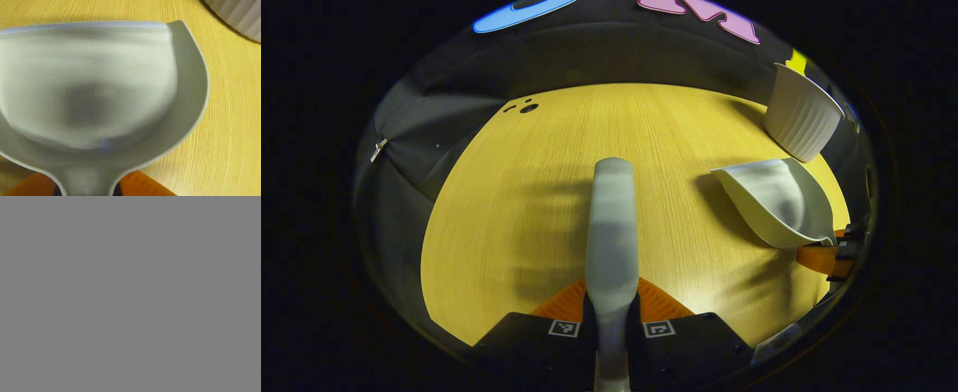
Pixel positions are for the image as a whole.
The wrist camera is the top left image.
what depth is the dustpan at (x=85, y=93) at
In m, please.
0.161
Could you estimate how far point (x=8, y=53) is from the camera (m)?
0.154
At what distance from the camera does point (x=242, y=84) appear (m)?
0.209
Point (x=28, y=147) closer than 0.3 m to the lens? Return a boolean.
true
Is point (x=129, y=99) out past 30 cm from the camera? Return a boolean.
false
